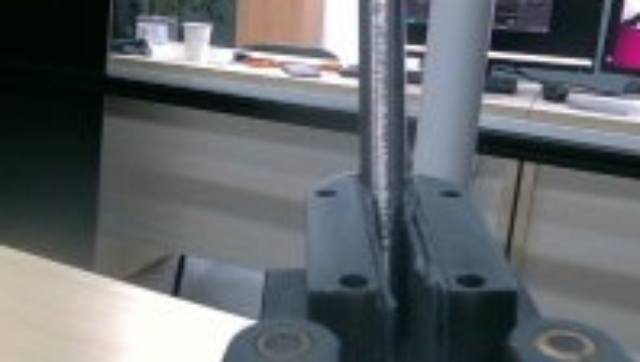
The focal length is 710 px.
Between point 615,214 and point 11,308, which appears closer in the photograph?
point 11,308

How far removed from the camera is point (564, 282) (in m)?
1.51

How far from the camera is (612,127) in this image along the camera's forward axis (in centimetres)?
134.9

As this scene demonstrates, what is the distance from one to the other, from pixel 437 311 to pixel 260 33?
4.43 meters

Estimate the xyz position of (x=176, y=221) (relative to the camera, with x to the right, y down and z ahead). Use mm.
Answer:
(-377, 106, 1844)

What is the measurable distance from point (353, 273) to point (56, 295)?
61.6 centimetres

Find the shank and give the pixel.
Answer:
[383,11]

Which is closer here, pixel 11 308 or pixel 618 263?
pixel 11 308

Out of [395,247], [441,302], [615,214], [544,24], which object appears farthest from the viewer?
[544,24]

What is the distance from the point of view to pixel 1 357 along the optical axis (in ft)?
1.75

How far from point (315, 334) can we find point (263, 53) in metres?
2.01

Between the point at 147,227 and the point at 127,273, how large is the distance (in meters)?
0.44

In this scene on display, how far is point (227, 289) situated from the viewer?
2.19 m

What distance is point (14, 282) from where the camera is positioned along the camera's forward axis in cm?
65.9

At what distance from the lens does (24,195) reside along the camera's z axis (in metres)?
1.54

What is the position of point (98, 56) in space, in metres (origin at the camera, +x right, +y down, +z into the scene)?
(-0.447, -0.251, 1.421)

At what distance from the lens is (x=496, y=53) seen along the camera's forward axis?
5.850 ft

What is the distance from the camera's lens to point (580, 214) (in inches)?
57.78
